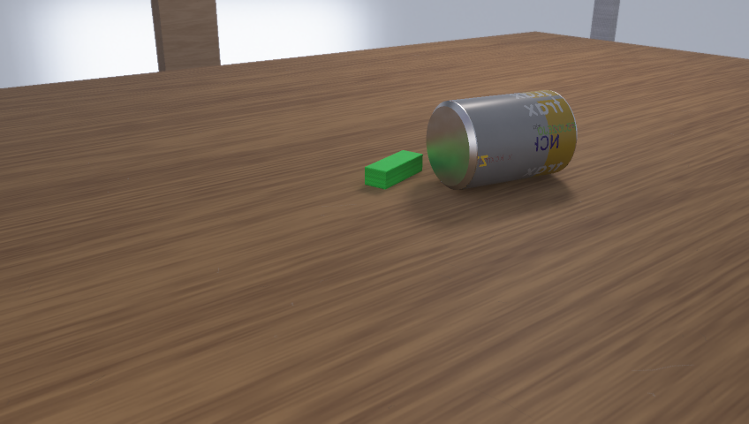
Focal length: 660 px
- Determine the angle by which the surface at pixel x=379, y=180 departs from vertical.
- 0 deg
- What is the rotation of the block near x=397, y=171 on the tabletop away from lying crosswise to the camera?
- 56 deg
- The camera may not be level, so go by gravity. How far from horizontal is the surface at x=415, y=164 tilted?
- 90 deg
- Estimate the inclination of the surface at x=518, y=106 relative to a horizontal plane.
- 29 deg
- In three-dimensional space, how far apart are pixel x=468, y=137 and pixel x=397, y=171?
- 77 millimeters
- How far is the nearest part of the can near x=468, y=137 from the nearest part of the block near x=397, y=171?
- 13 millimeters
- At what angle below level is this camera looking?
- 22 deg
